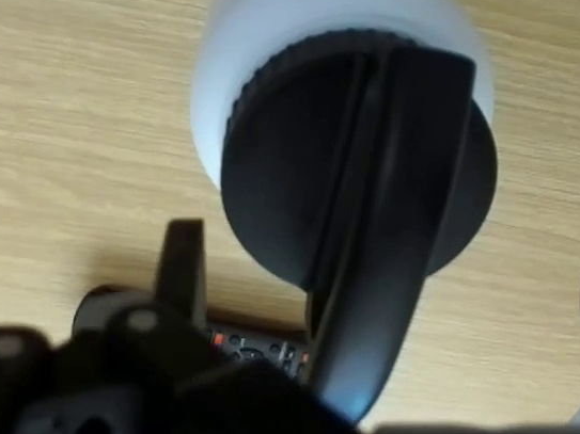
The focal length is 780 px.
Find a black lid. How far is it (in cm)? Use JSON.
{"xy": [319, 221], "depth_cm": 19.4}
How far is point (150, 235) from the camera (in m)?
0.49
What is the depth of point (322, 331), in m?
0.17
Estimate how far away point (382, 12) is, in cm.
20.3
